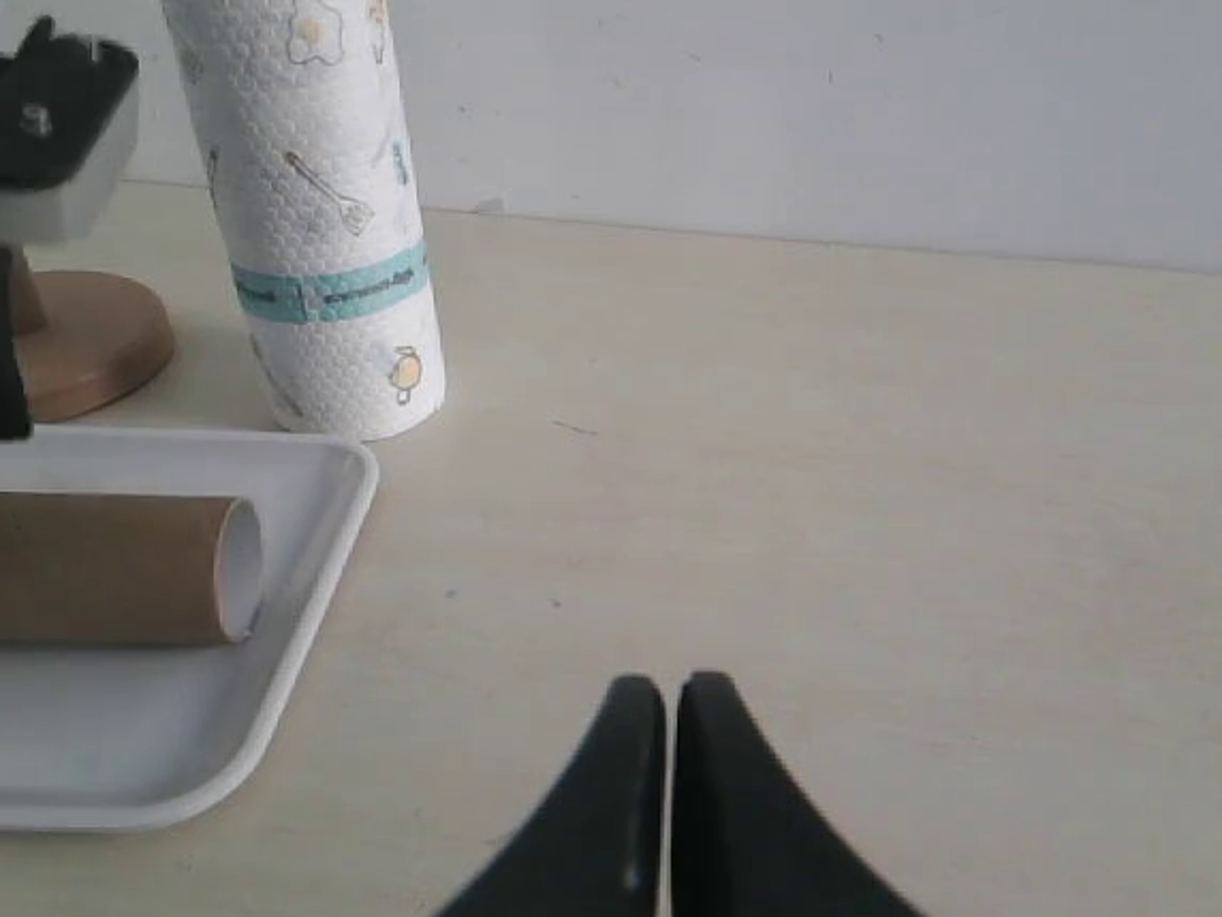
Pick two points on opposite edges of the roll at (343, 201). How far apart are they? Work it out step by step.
True span ≈ 7.7 cm
Edges: (222, 232), (415, 184)
Apparent span = sqrt((415 - 222)^2 + (232 - 184)^2) = 199 px
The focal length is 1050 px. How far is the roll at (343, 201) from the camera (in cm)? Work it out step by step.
Distance from the camera = focal length * true span / apparent span = 1050 * 7.7 / 199 = 40.6 cm
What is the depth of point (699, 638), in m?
0.374
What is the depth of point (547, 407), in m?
0.496
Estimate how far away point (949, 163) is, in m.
0.608
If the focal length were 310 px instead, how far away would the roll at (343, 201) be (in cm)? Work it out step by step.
Distance from the camera = focal length * true span / apparent span = 310 * 7.7 / 199 = 12.0 cm
